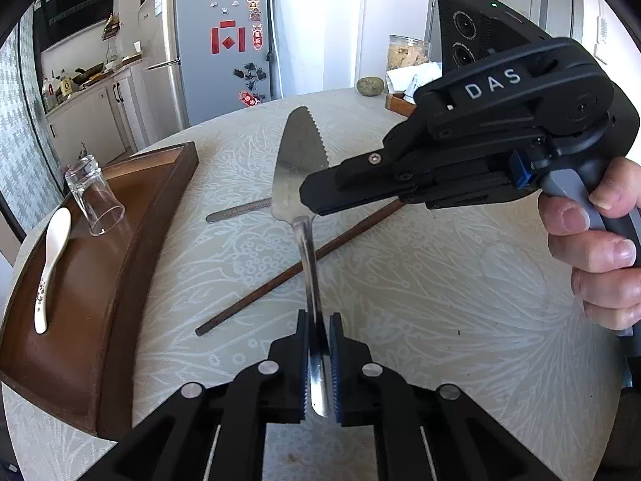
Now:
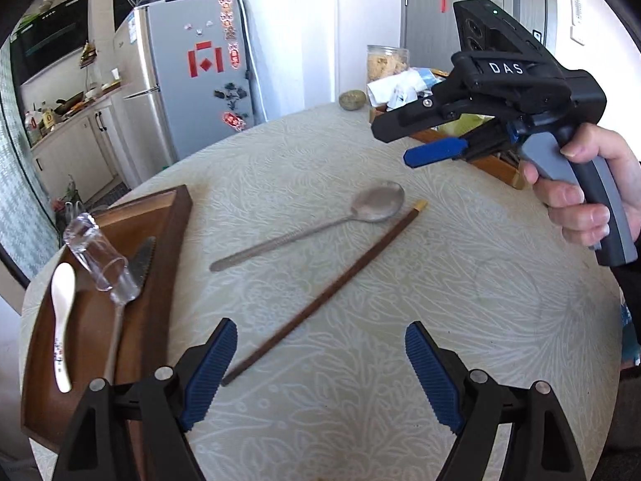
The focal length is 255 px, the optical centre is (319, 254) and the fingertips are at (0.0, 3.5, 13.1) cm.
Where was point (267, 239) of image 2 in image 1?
[269, 196]
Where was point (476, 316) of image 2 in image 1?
[481, 295]
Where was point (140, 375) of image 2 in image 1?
[110, 314]
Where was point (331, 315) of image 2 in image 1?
[325, 273]
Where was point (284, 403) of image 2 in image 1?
[261, 360]
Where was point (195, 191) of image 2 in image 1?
[202, 151]
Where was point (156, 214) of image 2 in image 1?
[160, 169]
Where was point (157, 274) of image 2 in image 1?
[150, 217]
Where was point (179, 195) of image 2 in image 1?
[186, 152]
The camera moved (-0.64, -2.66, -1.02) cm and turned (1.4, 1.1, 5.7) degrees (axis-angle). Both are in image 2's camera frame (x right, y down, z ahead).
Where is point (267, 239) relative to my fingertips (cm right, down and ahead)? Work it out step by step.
In image 1: (269, 196)
Lens distortion: small
Corrected for the turn = (269, 196) rotated by (-1.4, -1.1, -5.7) degrees = (259, 208)
Disparity in y = 208 - 239 = -31 px
Pixels from centre = 208 - 254 = -46 px
Depth = (focal length × move down - pixels from centre × move ahead) / disparity = (255 × (-2.66) - (-46) × (-1.02)) / (-31) = (-678.3 - 46.92) / (-31) = -725.22 / (-31) = 23.4 cm
Right of the camera = (x - centre x) × depth / focal length = (267 - 319) × 23.4 / 255 = -4.8 cm
Down from the camera = (y - centre y) × depth / focal length = (239 - 254) × 23.4 / 255 = -1.4 cm
Offset = (right, down, depth) - fingertips = (-4.8, -1.4, 23.4) - (0.0, 3.5, 13.1) = (-4.8, -4.9, 10.3) cm
Between the fingers? no
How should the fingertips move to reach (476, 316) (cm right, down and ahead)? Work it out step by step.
In image 1: (481, 295)
Lens distortion: too large to triangulate
Depth by eye ≈ 16.4 cm
Right of the camera ≈ 12.1 cm
Down from the camera ≈ 4.8 cm
Offset = (right, down, depth) - fingertips = (12.1, 4.8, 16.4) - (0.0, 3.5, 13.1) = (12.1, 1.3, 3.3) cm
Between the fingers? no
